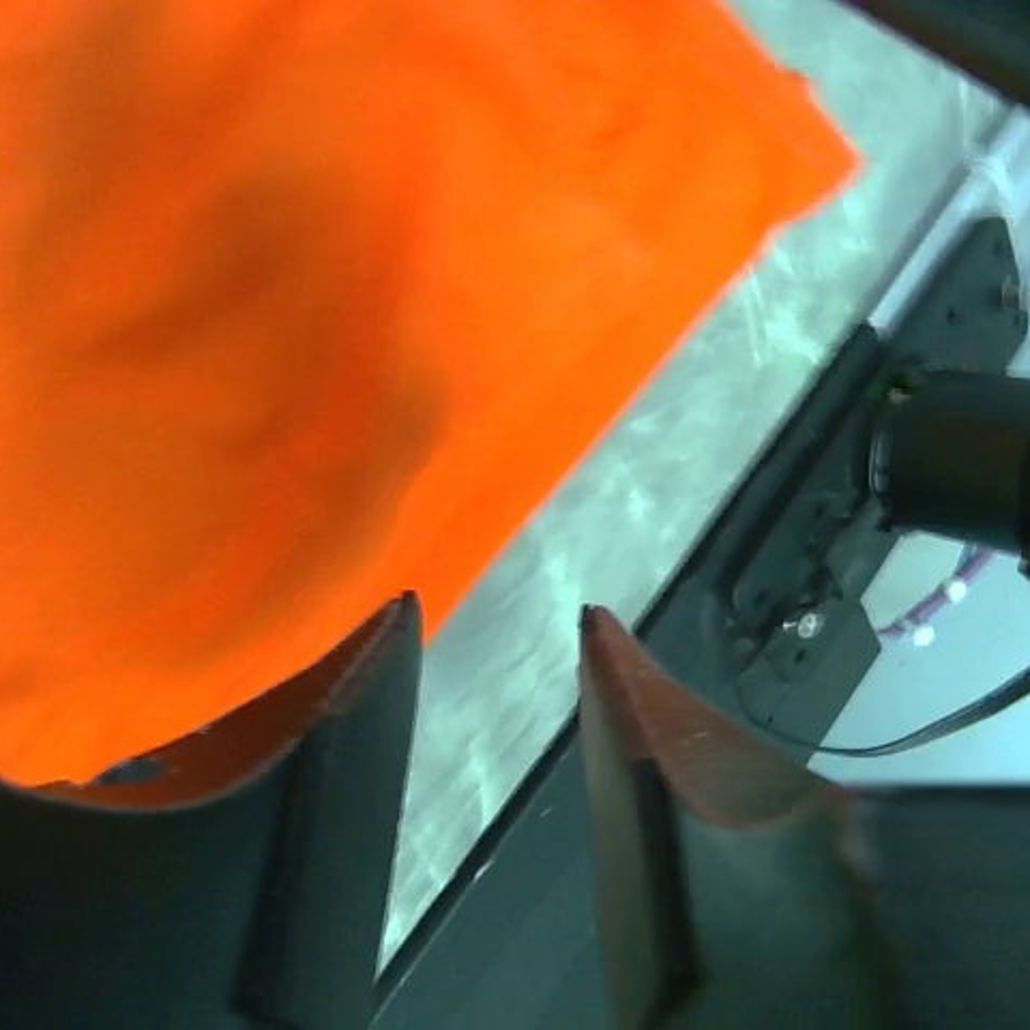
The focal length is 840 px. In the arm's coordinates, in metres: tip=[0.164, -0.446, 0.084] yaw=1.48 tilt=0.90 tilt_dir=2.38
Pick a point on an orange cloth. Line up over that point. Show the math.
Orange cloth: at (249, 301)
Spot straight below the gripper: (352, 552)
Offset right in the picture ~ -0.021 m
Offset up in the picture ~ 0.055 m
Picture right, in the arm's axes = (cos(yaw), sin(yaw)) = (cos(1.48), sin(1.48)) = (0.091, 0.996)
Picture up, in the arm's axes = (-sin(yaw), cos(yaw)) = (-0.996, 0.091)
Move = offset right * picture right + offset up * picture up = -0.021 * (0.091, 0.996) + 0.055 * (-0.996, 0.091) = (-0.057, -0.016) m
New position = tip + move = (0.164, -0.446) + (-0.057, -0.016) = (0.107, -0.462) m
Length of the move = sqrt((-0.057)**2 + (-0.016)**2) = 0.059 m
Lined up before the move (within 0.02 m)? 0.059 >= 0.02, so no
